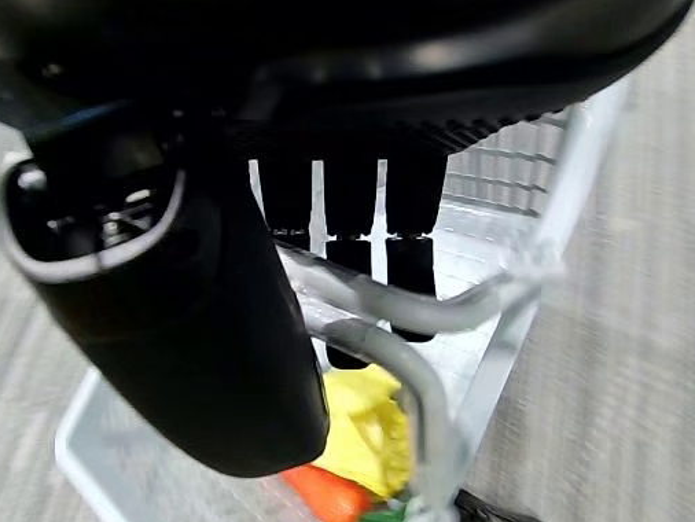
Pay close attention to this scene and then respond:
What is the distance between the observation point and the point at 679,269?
58.0 centimetres

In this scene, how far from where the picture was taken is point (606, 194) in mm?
655

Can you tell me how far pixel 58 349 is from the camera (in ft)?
2.867

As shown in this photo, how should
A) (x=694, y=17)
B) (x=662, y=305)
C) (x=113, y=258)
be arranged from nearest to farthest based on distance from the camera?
1. (x=113, y=258)
2. (x=662, y=305)
3. (x=694, y=17)

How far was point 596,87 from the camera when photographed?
2.54 inches

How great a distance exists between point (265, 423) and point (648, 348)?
0.625m

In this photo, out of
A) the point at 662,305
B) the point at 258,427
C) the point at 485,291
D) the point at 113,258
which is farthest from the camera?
the point at 662,305

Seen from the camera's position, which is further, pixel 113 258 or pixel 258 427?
pixel 258 427

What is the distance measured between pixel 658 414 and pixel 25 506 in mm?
1060

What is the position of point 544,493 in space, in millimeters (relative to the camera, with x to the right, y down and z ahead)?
(243, 288, 511)

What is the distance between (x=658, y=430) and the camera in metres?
0.508

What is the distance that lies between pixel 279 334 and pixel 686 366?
2.100ft

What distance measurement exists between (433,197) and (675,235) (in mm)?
638

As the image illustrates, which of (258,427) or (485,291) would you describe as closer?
(258,427)

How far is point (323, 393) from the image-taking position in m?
0.089

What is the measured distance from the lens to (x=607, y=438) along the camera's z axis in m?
0.519

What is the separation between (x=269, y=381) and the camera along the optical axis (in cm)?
7.0

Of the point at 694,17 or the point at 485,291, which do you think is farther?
the point at 694,17

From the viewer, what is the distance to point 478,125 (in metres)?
0.074

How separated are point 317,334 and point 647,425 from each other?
57.1cm

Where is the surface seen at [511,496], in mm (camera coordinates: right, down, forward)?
(207, 298, 520)

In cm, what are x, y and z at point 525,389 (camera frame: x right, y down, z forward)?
(24.1, 17.5, 56.9)

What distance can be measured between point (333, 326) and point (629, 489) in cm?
55.7
